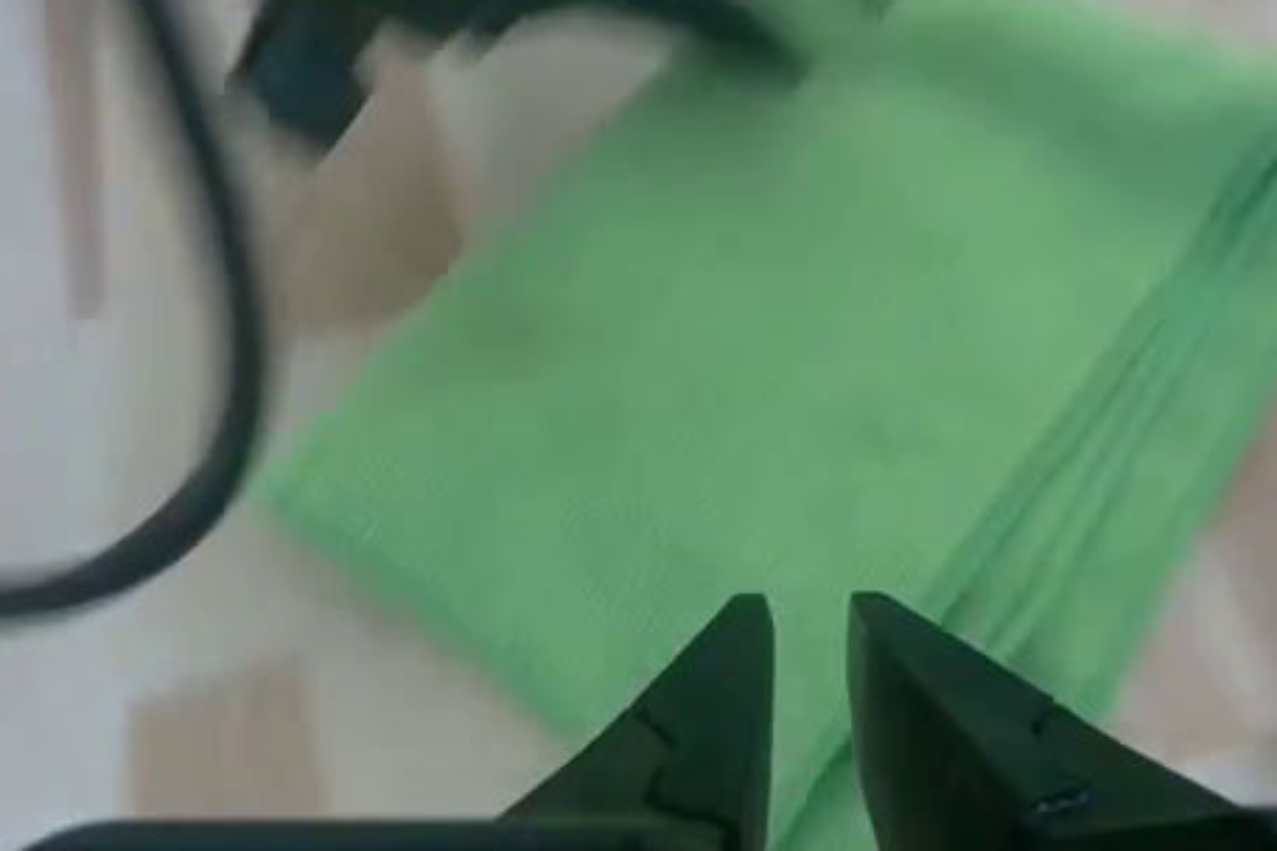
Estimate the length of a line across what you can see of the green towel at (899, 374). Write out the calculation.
Actual size ≈ 16.2 cm
Endpoints: (593, 143), (1167, 576)
Apparent size = √((1167 - 593)² + (576 - 143)²) = 719 px
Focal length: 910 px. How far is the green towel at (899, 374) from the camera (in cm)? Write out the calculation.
Depth = focal length · actual size / apparent size = 910 · 16.2 / 719 = 20.5 cm
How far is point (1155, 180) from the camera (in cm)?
20.5
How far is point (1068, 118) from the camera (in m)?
0.213
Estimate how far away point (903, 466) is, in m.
0.186
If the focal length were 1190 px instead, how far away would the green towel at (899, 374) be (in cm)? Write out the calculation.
Depth = focal length · actual size / apparent size = 1190 · 16.2 / 719 = 26.8 cm
